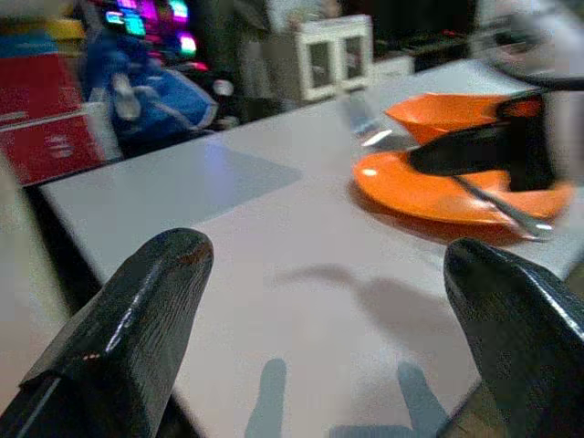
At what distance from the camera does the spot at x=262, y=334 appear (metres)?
About 0.256 m.
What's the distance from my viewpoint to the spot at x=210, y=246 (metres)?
About 0.098 m.
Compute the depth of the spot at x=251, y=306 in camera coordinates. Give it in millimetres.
About 284 mm.
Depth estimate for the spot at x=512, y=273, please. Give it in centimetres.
About 7.6 cm.
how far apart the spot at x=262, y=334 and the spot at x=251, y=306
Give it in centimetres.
About 3.2 cm.
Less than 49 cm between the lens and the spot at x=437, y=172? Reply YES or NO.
YES.
